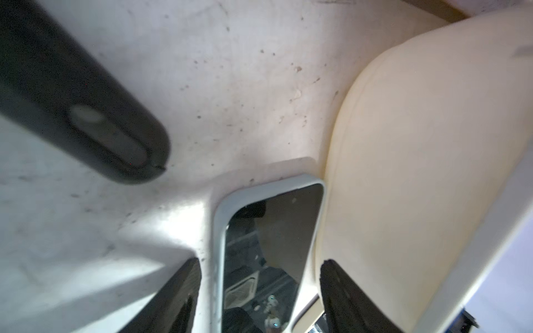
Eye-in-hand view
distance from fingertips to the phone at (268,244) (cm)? I'd put it at 1.8 centimetres.
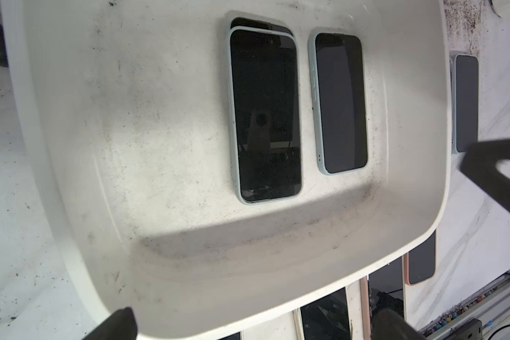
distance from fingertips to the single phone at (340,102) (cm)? I'd put it at 26.3 centimetres.
